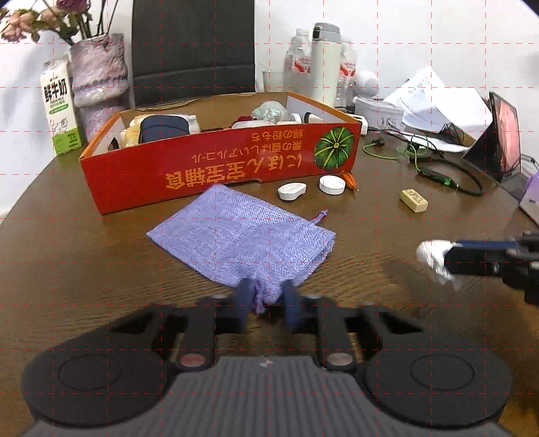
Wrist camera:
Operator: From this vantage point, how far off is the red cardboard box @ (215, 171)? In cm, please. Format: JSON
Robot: {"value_cm": 25.6}
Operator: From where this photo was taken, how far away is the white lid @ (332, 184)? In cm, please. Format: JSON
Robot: {"value_cm": 27.6}
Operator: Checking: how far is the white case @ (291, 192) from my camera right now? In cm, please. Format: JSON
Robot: {"value_cm": 25.2}
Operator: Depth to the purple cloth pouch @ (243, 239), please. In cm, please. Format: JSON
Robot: {"value_cm": 20.5}
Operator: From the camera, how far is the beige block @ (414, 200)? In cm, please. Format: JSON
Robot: {"value_cm": 25.5}
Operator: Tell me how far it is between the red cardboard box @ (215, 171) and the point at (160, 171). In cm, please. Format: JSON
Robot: {"value_cm": 5.7}
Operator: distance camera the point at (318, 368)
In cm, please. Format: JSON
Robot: {"value_cm": 5.6}
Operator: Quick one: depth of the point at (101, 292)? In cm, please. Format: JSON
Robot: {"value_cm": 16.2}
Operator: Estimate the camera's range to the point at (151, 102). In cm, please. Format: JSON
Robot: {"value_cm": 43.1}
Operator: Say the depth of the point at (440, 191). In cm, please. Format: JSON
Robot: {"value_cm": 30.0}
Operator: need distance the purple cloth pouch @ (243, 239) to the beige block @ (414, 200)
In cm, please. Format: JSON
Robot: {"value_cm": 19.9}
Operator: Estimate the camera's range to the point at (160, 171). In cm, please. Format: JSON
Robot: {"value_cm": 23.3}
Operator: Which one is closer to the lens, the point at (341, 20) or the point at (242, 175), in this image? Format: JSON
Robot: {"value": "point at (242, 175)"}
